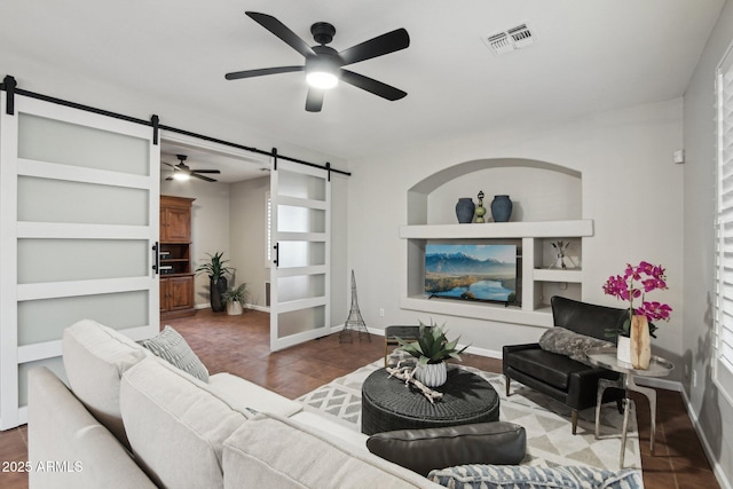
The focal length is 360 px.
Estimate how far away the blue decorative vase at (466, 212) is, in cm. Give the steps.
Edges: (465, 197), (465, 223)
Actual span ≈ 33.5 cm
Span in pixels = 223 - 197 = 26 px
Distance = focal length × actual span / span in pixels = 360 × 33.5 / 26 = 463.8 cm
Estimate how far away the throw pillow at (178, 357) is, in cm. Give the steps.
Edges: (146, 339), (207, 382)
Actual span ≈ 39.8 cm
Span in pixels = √((207 - 146)² + (382 - 339)²) = 75 px
Distance = focal length × actual span / span in pixels = 360 × 39.8 / 75 = 191.0 cm
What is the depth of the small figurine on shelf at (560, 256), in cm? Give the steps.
Edges: (562, 240), (562, 269)
Actual span ≈ 33.5 cm
Span in pixels = 269 - 240 = 29 px
Distance = focal length × actual span / span in pixels = 360 × 33.5 / 29 = 415.9 cm
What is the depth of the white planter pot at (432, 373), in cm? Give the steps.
Edges: (414, 375), (447, 375)
Actual span ≈ 20.7 cm
Span in pixels = 447 - 414 = 33 px
Distance = focal length × actual span / span in pixels = 360 × 20.7 / 33 = 225.8 cm
